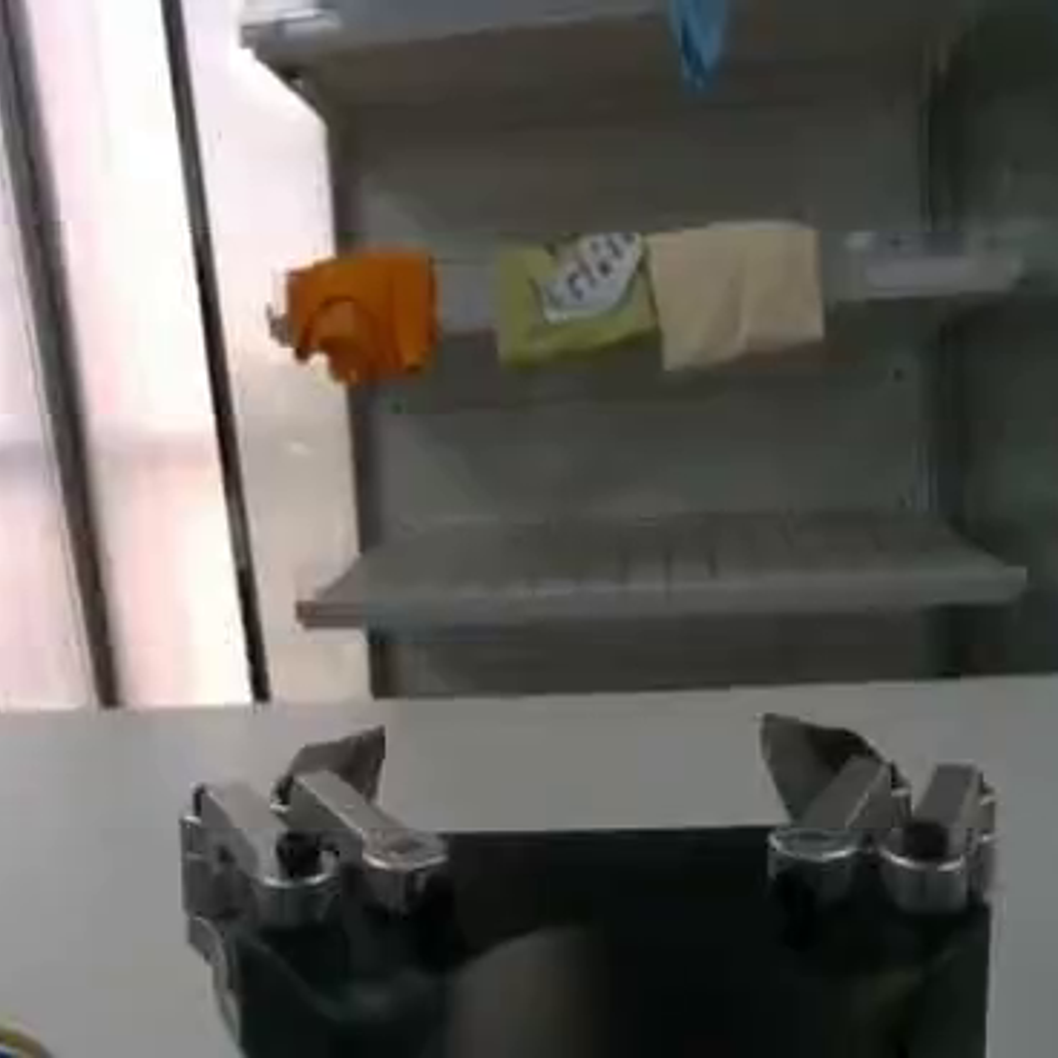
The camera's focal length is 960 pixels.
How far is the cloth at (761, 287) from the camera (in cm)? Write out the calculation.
True size ~ 18.9 cm
Opposite edges: (657, 304), (819, 278)
Size in pixels = sqrt((819 - 657)**2 + (304 - 278)**2) = 164 px
Distance from the camera = focal length * true size / size in pixels = 960 * 18.9 / 164 = 110.6 cm
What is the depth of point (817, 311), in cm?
110.1
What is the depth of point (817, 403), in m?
1.49
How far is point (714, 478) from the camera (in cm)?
152.8
